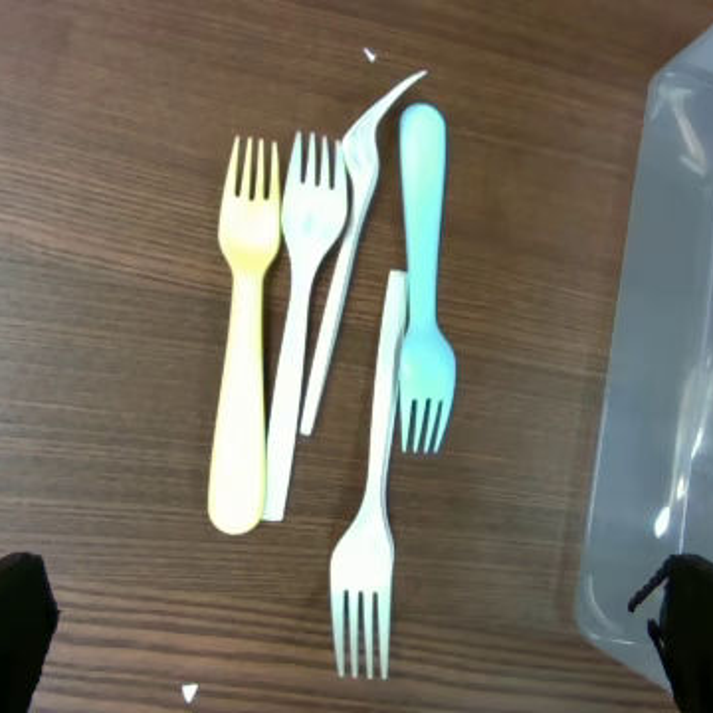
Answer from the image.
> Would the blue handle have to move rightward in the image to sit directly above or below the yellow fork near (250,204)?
no
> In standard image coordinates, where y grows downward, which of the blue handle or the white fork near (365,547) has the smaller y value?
the blue handle
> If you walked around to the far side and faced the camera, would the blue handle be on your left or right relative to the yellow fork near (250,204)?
left
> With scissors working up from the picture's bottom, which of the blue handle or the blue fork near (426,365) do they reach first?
the blue fork
